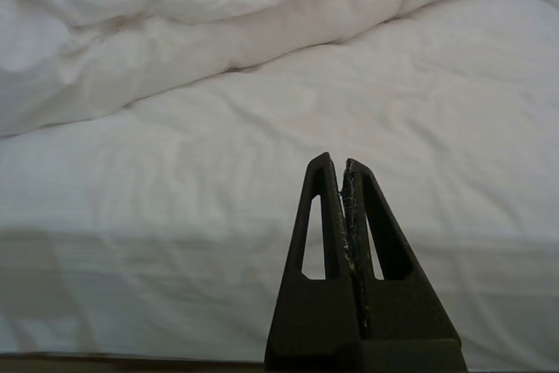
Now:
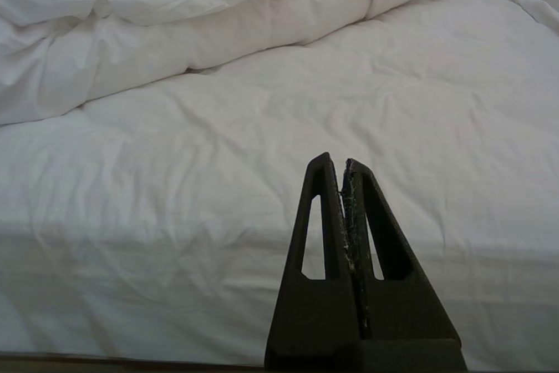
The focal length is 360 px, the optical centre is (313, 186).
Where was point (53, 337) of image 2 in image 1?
[107, 338]
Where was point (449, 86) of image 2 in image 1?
[496, 83]
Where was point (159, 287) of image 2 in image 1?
[225, 285]
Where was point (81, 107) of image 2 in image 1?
[129, 106]
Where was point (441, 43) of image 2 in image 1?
[478, 41]
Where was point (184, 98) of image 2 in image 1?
[233, 96]
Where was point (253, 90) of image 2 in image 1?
[299, 88]
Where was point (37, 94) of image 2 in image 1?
[90, 93]
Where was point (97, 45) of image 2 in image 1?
[148, 43]
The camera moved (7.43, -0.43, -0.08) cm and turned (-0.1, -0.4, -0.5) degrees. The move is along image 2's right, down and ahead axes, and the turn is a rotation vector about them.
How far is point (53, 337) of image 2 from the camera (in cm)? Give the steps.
Same point in image 1: (107, 338)
Lens distortion: small
With the camera's turn undone = (107, 338) rotated by (0.1, 0.4, 0.5) degrees = (109, 335)
Disparity in x = 109 − 53 = 56 px
Pixels from centre = 109 − 313 = -204 px
Depth = (focal length × move right − pixels from centre × move ahead) ÷ disparity = (360 × 7.43 − (-204) × (-0.08)) ÷ 56 = (2674.8 − 16.32) ÷ 56 = 2658.48 ÷ 56 = 47.5 cm
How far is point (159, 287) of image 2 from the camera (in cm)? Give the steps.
Same point in image 1: (225, 285)
Lens distortion: small
With the camera's turn undone = (225, 285) rotated by (0.1, 0.4, 0.5) degrees = (227, 283)
Disparity in x = 227 − 159 = 68 px
Pixels from centre = 227 − 313 = -86 px
Depth = (focal length × move right − pixels from centre × move ahead) ÷ disparity = (360 × 7.43 − (-86) × (-0.08)) ÷ 68 = (2674.8 − 6.88) ÷ 68 = 2667.92 ÷ 68 = 39.2 cm
